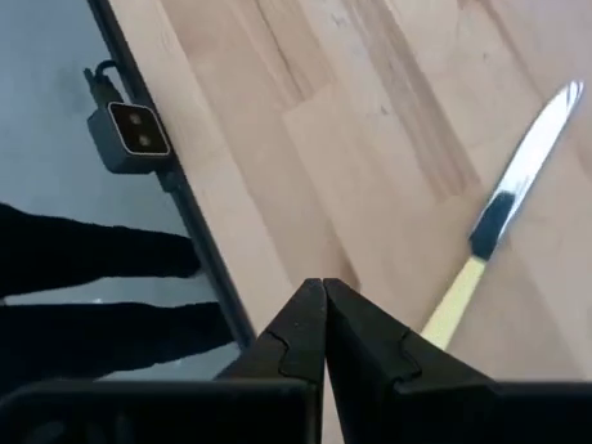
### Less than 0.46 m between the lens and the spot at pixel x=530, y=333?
Yes

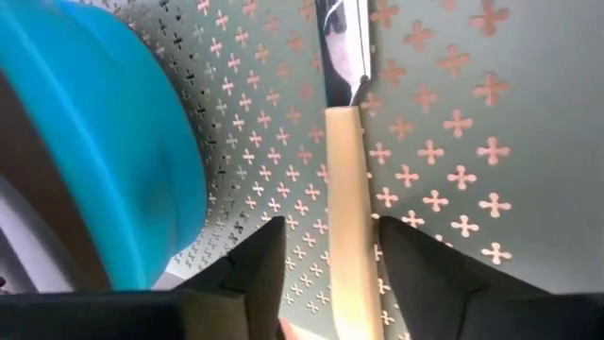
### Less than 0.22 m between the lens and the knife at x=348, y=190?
Yes

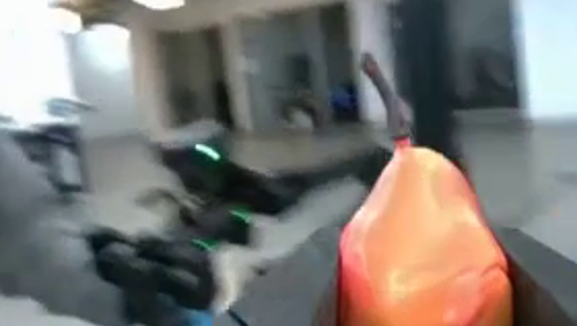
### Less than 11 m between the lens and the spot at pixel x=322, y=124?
Yes

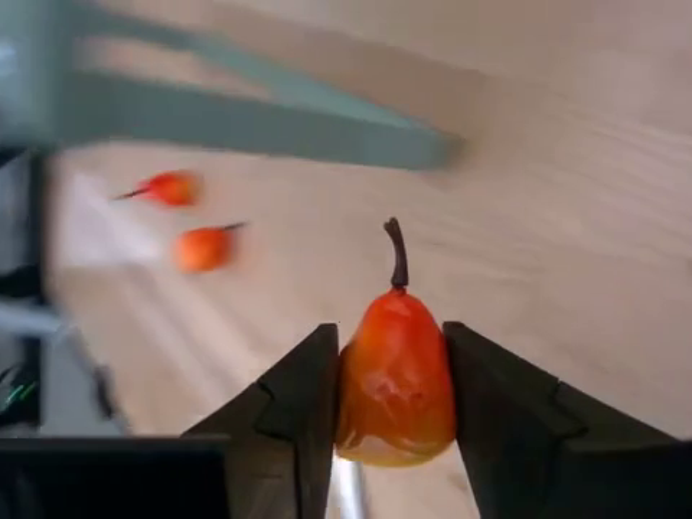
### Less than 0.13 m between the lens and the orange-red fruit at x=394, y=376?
Yes

